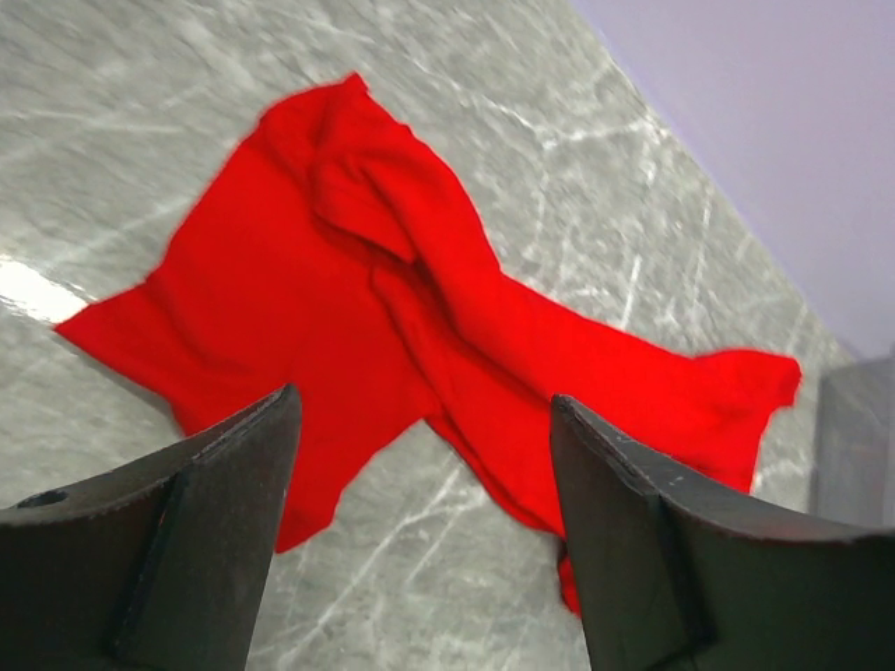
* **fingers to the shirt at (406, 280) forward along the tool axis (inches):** 6.7
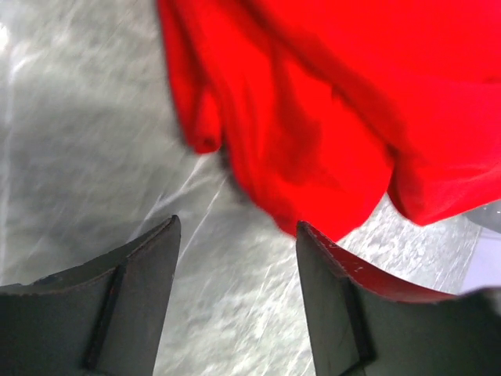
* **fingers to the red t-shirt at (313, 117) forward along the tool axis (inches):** 1.0
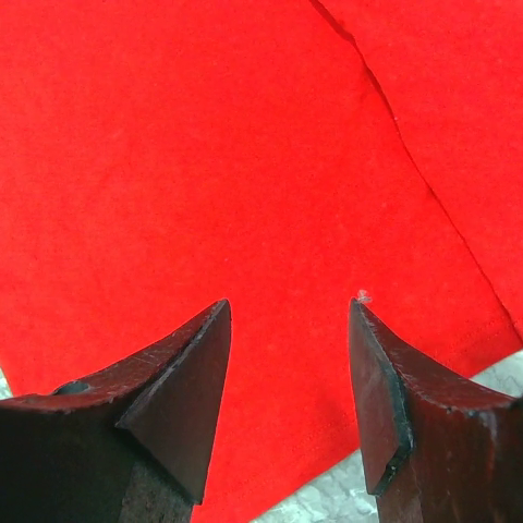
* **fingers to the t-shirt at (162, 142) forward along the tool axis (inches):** 5.3
